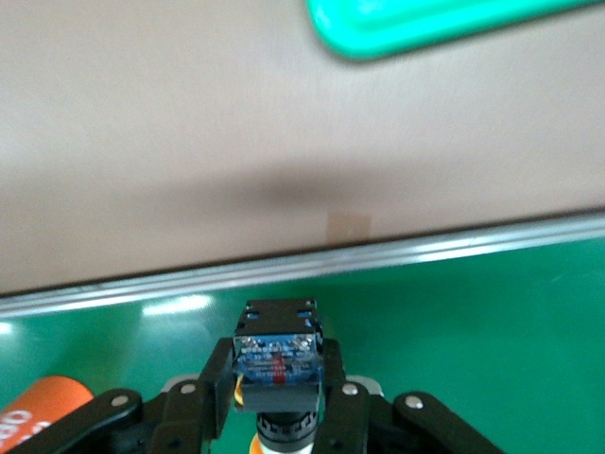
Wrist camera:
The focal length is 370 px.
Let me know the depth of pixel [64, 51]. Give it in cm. 23.8 cm
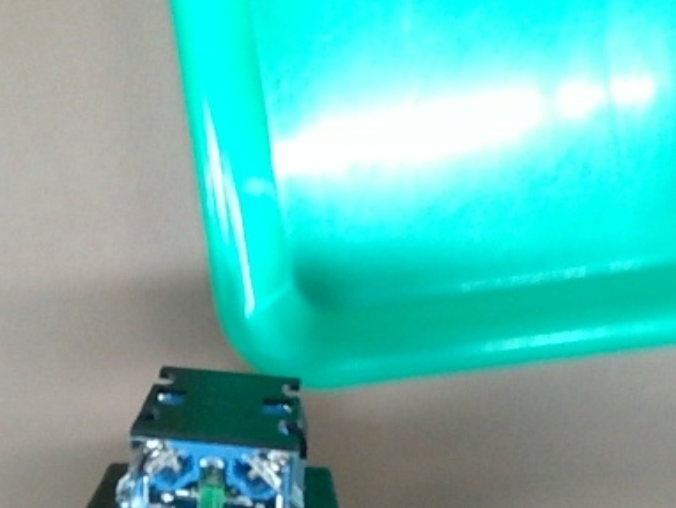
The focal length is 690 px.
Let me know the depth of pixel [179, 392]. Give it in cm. 14.0 cm
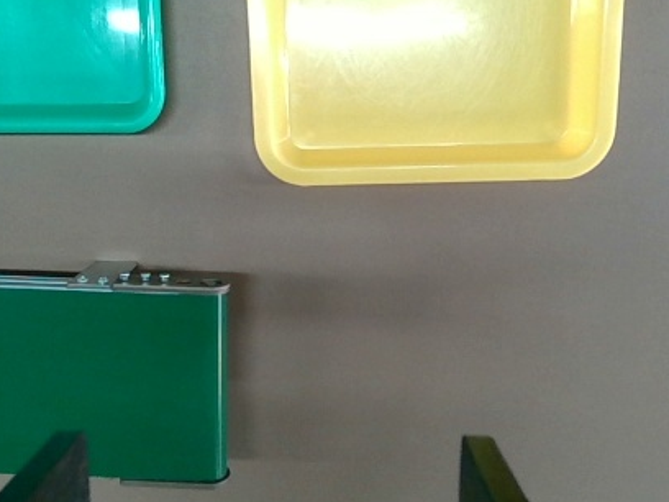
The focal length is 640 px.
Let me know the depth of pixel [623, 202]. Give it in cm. 50.1 cm
